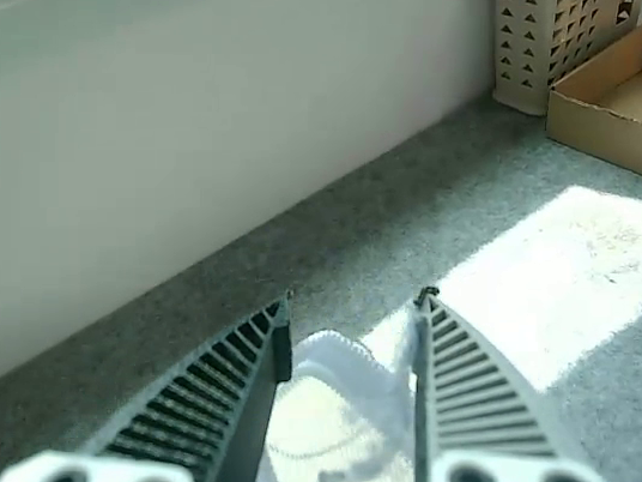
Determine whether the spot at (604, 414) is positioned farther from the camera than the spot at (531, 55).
no
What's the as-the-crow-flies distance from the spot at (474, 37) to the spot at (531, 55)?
7.4 cm
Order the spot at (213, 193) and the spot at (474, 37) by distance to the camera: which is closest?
the spot at (213, 193)
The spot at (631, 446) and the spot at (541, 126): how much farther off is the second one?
18.2 cm
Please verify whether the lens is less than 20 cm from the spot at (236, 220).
no
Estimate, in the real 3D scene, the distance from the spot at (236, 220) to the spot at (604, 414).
29.5 cm
